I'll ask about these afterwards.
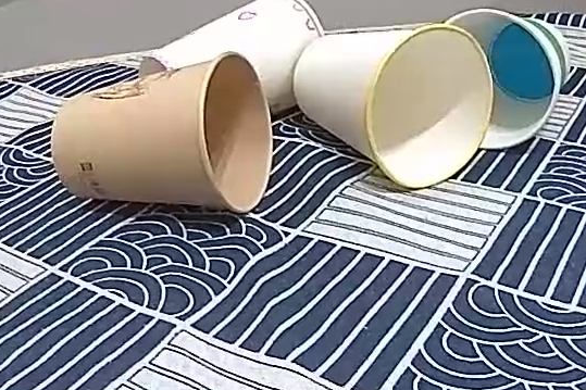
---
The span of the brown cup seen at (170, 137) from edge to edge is 57 mm.
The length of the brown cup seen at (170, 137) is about 103 mm.
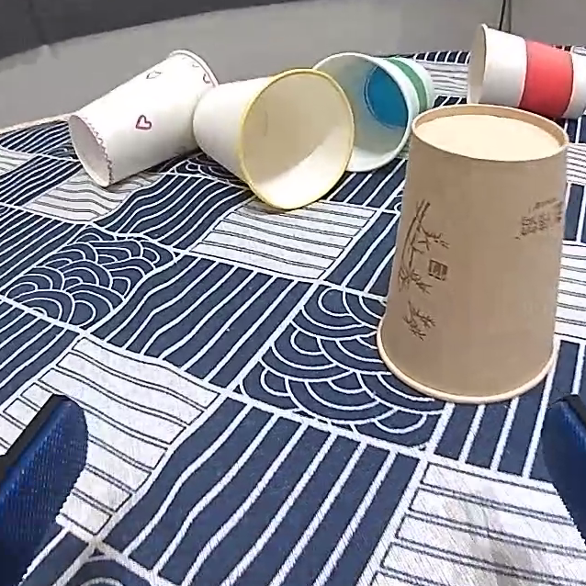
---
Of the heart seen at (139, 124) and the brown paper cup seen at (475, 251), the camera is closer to the brown paper cup.
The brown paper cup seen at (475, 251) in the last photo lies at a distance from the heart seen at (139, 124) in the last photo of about 248 mm.
